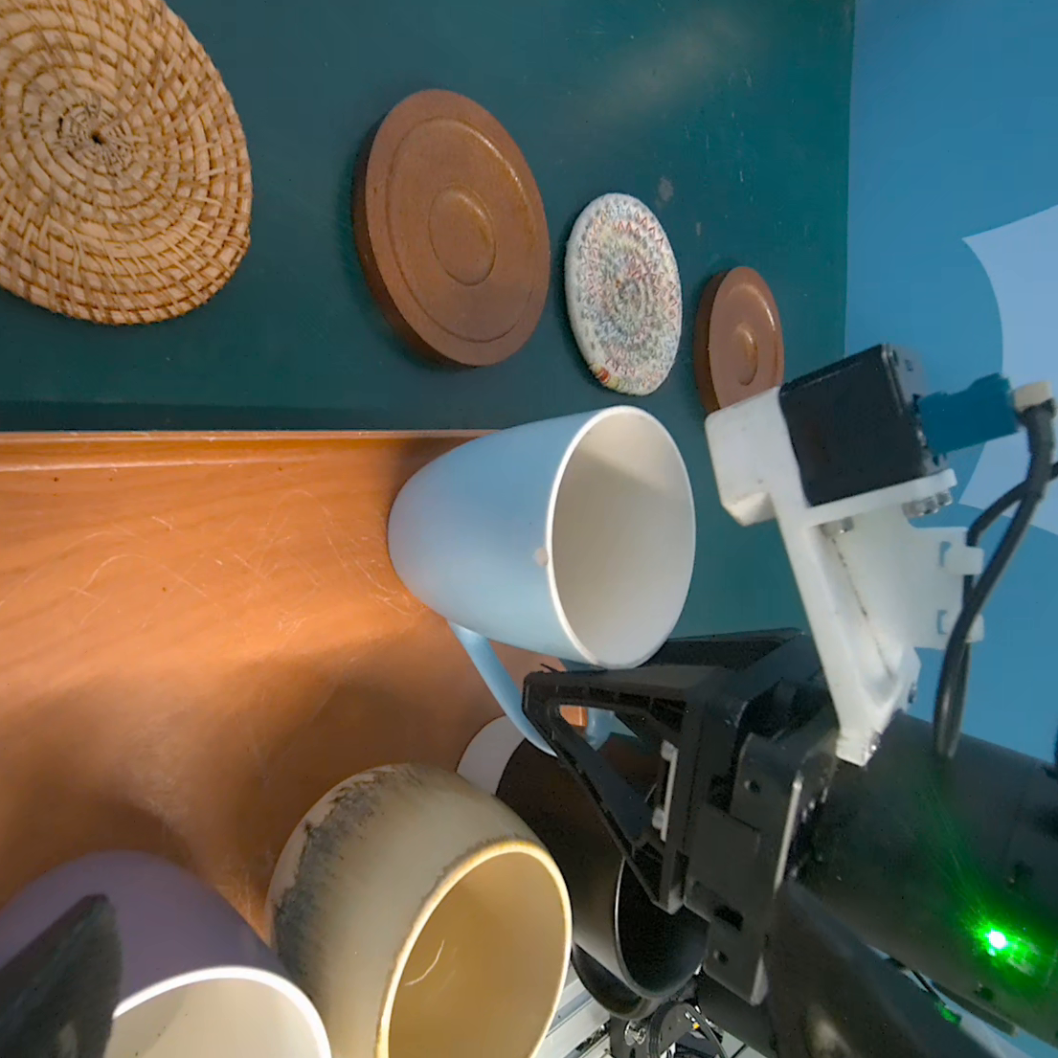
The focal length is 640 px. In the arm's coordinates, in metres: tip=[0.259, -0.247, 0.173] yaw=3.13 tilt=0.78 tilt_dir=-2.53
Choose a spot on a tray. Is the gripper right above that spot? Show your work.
Tray: at (88, 612)
Where the gripper would land: (135, 692)
Error right in the picture ≈ -0.013 m
Error up in the picture ≈ 0.027 m
Picture right, in the arm's axes = (cos(yaw), sin(yaw)) = (cos(3.13), sin(3.13)) = (-1.000, 0.012)
Picture up, in the arm's axes = (-sin(yaw), cos(yaw)) = (-0.012, -1.000)
Move = error right * picture right + error up * picture up = -0.013 * (-1.000, 0.012) + 0.027 * (-0.012, -1.000) = (0.013, -0.027) m
New position = tip + move = (0.259, -0.247) + (0.013, -0.027) = (0.272, -0.274) m
Distance to move = sqrt(0.013^2 + (-0.027)^2) = 0.030 m
Lined up (within 0.02 m)? 0.030 >= 0.02, so no
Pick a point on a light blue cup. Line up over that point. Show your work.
Light blue cup: at (535, 531)
Where the gripper would land: (135, 692)
Error right in the picture ≈ 0.089 m
Error up in the picture ≈ 0.050 m
Picture right, in the arm's axes = (cos(yaw), sin(yaw)) = (cos(3.13), sin(3.13)) = (-1.000, 0.012)
Picture up, in the arm's axes = (-sin(yaw), cos(yaw)) = (-0.012, -1.000)
Move = error right * picture right + error up * picture up = 0.089 * (-1.000, 0.012) + 0.050 * (-0.012, -1.000) = (-0.090, -0.049) m
New position = tip + move = (0.259, -0.247) + (-0.090, -0.049) = (0.169, -0.296) m
Distance to move = sqrt((-0.090)^2 + (-0.049)^2) = 0.102 m
Lined up to begin with (within 0.02 m)? 0.102 >= 0.02, so no
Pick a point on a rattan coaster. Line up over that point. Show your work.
Rattan coaster: at (59, 124)
Where the gripper would land: (135, 692)
Error right in the picture ≈ -0.019 m
Error up in the picture ≈ 0.166 m
Picture right, in the arm's axes = (cos(yaw), sin(yaw)) = (cos(3.13), sin(3.13)) = (-1.000, 0.012)
Picture up, in the arm's axes = (-sin(yaw), cos(yaw)) = (-0.012, -1.000)
Move = error right * picture right + error up * picture up = -0.019 * (-1.000, 0.012) + 0.166 * (-0.012, -1.000) = (0.017, -0.166) m
New position = tip + move = (0.259, -0.247) + (0.017, -0.166) = (0.276, -0.413) m
Distance to move = sqrt(0.017^2 + (-0.166)^2) = 0.167 m
Lined up to begin with (within 0.02 m)? 0.167 >= 0.02, so no
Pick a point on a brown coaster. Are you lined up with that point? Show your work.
Brown coaster: at (452, 227)
Where the gripper would land: (135, 692)
Error right in the picture ≈ 0.132 m
Error up in the picture ≈ 0.175 m
Picture right, in the arm's axes = (cos(yaw), sin(yaw)) = (cos(3.13), sin(3.13)) = (-1.000, 0.012)
Picture up, in the arm's axes = (-sin(yaw), cos(yaw)) = (-0.012, -1.000)
Move = error right * picture right + error up * picture up = 0.132 * (-1.000, 0.012) + 0.175 * (-0.012, -1.000) = (-0.134, -0.173) m
New position = tip + move = (0.259, -0.247) + (-0.134, -0.173) = (0.125, -0.420) m
Distance to move = sqrt((-0.134)^2 + (-0.173)^2) = 0.219 m
Lined up (within 0.02 m)? 0.219 >= 0.02, so no
